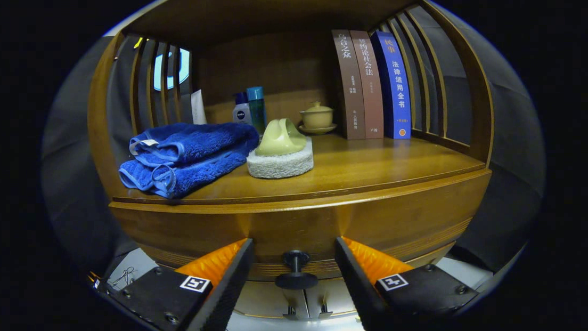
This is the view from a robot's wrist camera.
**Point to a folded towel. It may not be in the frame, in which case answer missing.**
x=185, y=155

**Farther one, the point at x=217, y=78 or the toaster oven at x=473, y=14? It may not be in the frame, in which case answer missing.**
missing

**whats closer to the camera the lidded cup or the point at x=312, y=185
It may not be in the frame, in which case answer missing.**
The point at x=312, y=185

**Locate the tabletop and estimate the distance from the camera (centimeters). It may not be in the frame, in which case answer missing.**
x=376, y=166, 16.9 cm

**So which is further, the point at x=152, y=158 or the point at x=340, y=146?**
The point at x=340, y=146

